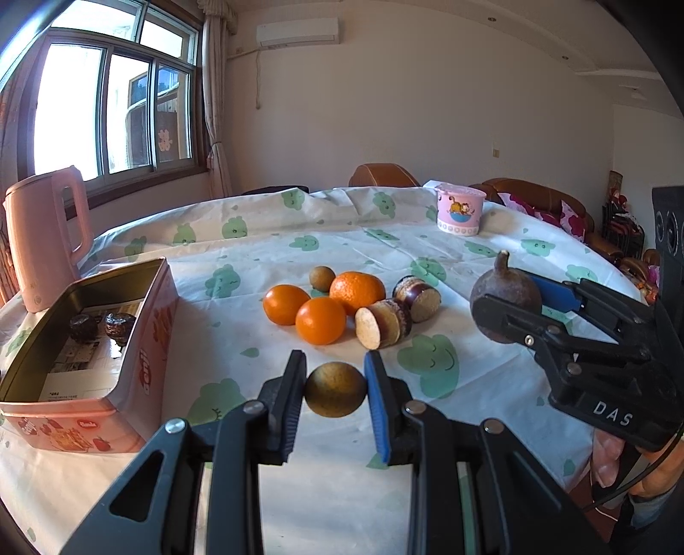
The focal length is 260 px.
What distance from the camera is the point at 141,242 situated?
358 mm

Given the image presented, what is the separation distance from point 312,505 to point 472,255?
1.207 ft

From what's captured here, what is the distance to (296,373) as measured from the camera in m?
0.10

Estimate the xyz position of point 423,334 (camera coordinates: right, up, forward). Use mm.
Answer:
(71, -34, 199)

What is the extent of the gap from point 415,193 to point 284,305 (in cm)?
44.4

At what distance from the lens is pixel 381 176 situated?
137.5 cm

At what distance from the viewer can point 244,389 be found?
151 millimetres

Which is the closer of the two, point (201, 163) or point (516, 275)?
point (516, 275)

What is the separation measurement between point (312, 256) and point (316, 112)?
2.37 meters

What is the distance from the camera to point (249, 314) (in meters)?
0.22

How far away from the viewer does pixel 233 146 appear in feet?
7.09

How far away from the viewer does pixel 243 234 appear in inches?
16.33

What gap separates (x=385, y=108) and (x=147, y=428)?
2698 millimetres

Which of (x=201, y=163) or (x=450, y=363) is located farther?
(x=201, y=163)

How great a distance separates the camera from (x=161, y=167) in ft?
4.67

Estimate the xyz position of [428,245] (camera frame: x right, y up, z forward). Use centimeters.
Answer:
(14.4, 7.1, 37.9)

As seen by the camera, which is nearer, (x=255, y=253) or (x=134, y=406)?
(x=134, y=406)

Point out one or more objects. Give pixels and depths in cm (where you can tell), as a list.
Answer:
- counter [299,256]: 33.9 cm
- open pink biscuit tin [128,384]: 10.0 cm
- small round olive-brown fruit [336,395]: 9.8 cm
- pink electric kettle [47,239]
- pink cartoon cup [460,209]: 41.2 cm
